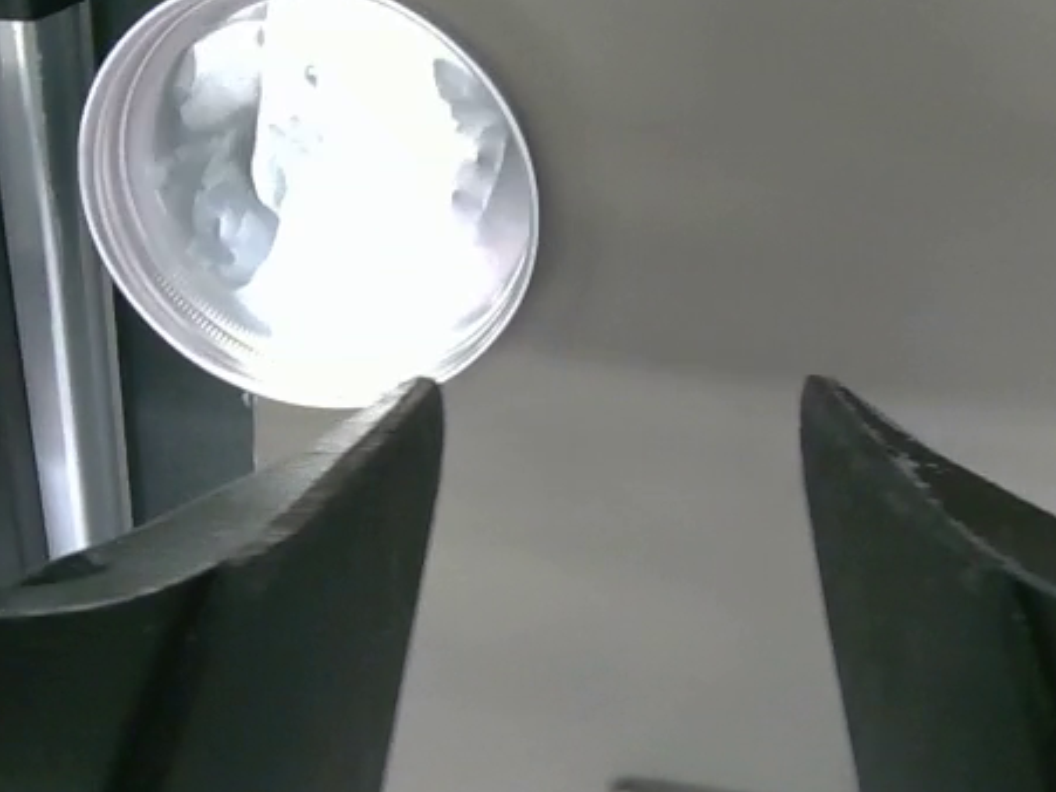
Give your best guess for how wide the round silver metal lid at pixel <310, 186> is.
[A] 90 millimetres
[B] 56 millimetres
[A] 90 millimetres
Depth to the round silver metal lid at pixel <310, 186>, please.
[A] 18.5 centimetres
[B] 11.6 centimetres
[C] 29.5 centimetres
[A] 18.5 centimetres
